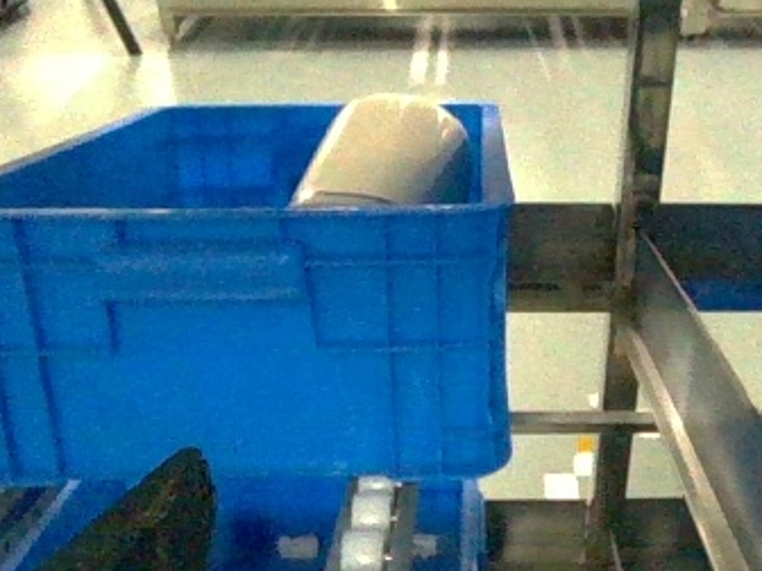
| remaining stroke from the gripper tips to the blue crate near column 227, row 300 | 33.2 cm |
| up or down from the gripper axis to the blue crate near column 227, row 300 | down |
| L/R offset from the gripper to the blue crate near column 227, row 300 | left: 15.7 cm |
